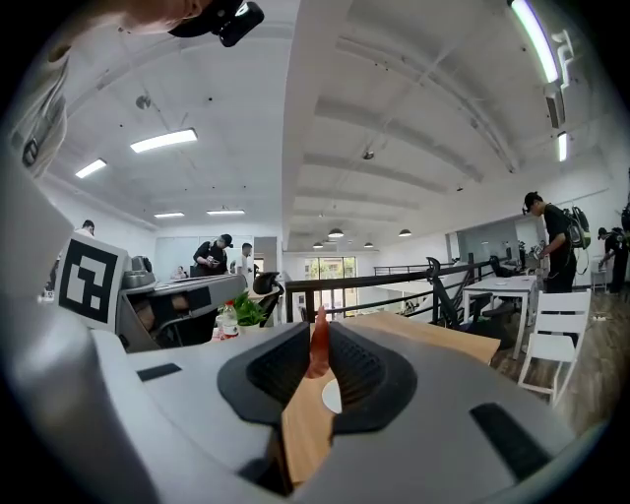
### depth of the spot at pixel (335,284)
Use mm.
1091 mm

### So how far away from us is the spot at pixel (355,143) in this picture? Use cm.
272.5 cm

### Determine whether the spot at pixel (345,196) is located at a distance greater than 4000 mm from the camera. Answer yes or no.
yes

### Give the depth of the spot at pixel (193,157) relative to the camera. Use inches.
100.3 in

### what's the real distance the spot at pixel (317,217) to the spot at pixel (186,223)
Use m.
5.304 m

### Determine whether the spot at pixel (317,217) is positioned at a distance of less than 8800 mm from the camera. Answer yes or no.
yes

